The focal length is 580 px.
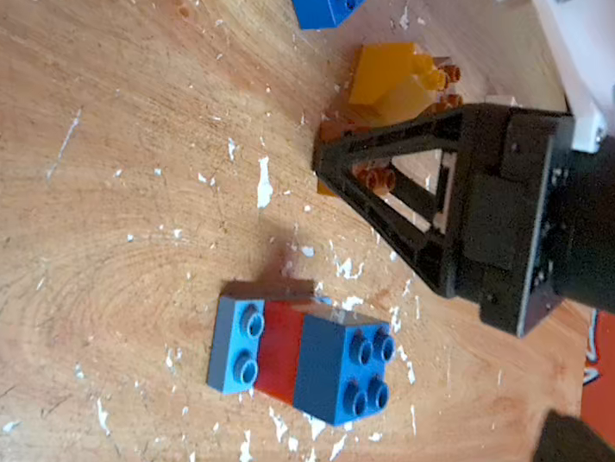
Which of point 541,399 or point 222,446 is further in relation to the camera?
point 541,399

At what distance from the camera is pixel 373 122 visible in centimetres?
28.1

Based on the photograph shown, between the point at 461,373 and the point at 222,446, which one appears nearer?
the point at 222,446

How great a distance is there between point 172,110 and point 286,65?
66mm

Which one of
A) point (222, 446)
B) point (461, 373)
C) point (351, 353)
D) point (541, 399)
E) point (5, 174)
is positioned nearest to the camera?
point (5, 174)

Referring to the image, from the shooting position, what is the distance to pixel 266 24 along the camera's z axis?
0.228 m

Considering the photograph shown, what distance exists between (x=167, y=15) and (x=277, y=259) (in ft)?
0.361

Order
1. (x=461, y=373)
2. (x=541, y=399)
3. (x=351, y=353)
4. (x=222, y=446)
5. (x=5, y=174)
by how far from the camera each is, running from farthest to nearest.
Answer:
(x=541, y=399), (x=461, y=373), (x=222, y=446), (x=351, y=353), (x=5, y=174)

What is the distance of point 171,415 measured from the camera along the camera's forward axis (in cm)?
21.8

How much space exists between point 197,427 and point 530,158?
0.492ft

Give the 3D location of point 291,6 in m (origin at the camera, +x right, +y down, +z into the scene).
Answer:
(-0.007, -0.091, 0.239)

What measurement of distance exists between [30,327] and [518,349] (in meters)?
0.452

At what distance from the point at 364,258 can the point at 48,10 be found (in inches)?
8.03

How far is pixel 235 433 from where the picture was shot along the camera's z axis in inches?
9.80

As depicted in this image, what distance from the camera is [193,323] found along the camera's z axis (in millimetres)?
220

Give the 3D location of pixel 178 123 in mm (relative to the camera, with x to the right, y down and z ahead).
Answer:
(-46, -36, 198)

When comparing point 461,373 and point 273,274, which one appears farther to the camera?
point 461,373

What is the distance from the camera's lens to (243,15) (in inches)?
8.54

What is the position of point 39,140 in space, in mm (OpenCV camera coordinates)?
(-78, -24, 158)

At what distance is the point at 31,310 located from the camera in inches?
6.53

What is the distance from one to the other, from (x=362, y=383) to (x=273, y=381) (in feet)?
0.108

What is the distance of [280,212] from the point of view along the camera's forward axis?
253 mm

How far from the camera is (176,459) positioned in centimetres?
22.4
